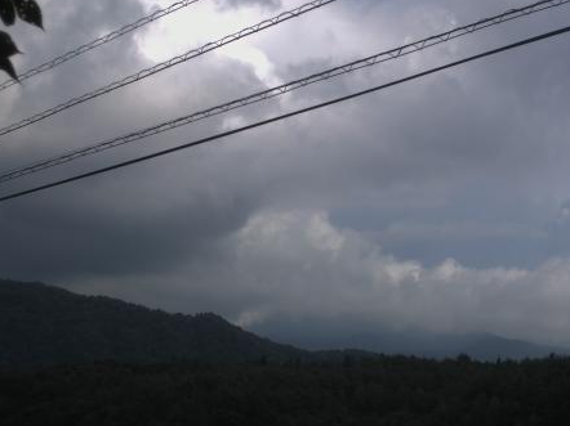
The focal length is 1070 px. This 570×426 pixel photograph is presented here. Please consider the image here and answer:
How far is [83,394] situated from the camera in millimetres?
76717

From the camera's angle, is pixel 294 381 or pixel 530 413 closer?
pixel 530 413

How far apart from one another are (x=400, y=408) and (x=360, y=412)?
3.18m

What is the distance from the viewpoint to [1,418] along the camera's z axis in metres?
67.7

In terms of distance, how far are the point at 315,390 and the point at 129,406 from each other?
13180 millimetres

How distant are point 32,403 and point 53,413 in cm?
194

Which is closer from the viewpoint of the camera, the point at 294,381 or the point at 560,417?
the point at 560,417

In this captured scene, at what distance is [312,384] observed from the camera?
78112 millimetres

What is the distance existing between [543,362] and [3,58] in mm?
74911

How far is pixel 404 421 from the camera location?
69013 millimetres

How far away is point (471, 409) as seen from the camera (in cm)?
6679

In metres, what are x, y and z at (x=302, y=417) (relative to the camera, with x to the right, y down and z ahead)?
(1.18, 13.89, 72.41)

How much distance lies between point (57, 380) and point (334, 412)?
20.0 m

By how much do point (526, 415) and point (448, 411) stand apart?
5.69 meters

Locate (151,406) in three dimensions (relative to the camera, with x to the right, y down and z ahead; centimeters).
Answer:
(-950, 1378, 7632)

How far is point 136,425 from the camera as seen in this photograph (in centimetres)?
7482

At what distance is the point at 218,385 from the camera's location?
75.9 metres

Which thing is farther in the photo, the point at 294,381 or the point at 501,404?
the point at 294,381

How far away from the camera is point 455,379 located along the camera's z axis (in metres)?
74.6

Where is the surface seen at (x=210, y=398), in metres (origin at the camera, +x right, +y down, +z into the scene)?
(-5.04, 12.63, 72.84)

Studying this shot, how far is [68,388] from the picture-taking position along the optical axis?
75.7 metres
